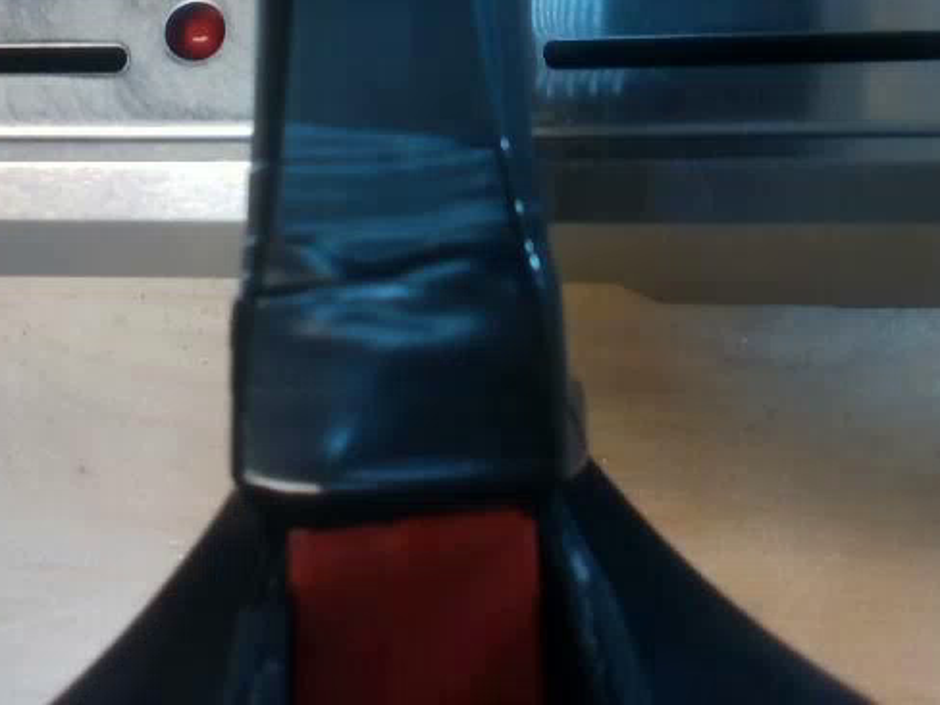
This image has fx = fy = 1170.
Edge to edge, the red button at 195,29 spans 0.4 in.
The image puts the red button at 195,29 at a depth of 8.2 in.
